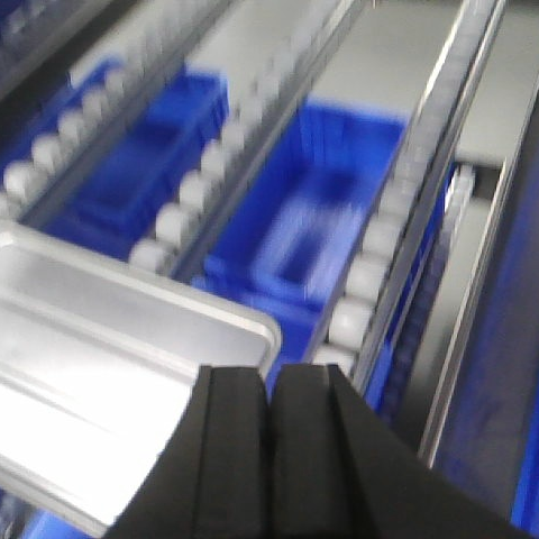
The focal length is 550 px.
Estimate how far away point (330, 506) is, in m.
0.081
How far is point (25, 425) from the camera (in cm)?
31.0
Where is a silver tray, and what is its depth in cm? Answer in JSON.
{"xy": [54, 356], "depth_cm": 33.7}
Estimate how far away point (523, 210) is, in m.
0.374
